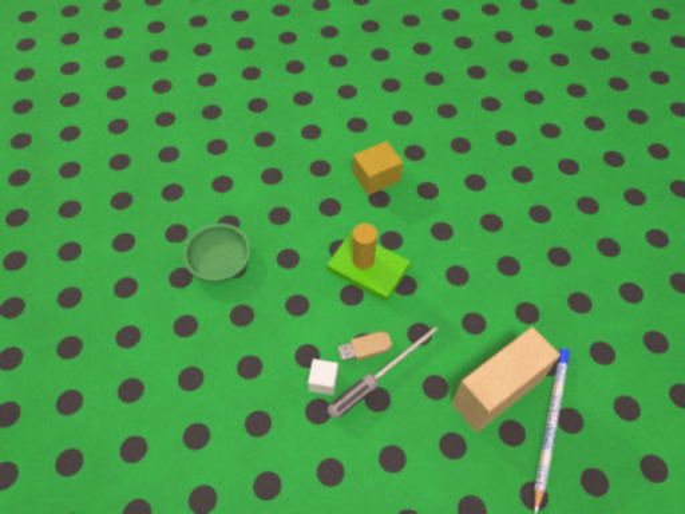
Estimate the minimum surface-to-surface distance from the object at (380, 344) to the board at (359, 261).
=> 0.032 meters.
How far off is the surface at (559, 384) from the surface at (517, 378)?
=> 0.068 meters.
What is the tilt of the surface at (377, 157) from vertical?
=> 90°.
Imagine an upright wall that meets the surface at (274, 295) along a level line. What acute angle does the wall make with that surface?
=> 90°.
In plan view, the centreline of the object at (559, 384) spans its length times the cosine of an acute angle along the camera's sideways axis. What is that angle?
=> 71°.
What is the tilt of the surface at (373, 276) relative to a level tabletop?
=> 1°.
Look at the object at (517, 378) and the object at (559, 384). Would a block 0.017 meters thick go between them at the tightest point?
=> No.
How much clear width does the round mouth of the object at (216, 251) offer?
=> 0.054 meters.
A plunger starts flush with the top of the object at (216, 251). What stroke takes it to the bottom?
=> 0.009 meters.
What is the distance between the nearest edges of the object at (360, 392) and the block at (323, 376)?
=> 0.006 meters.
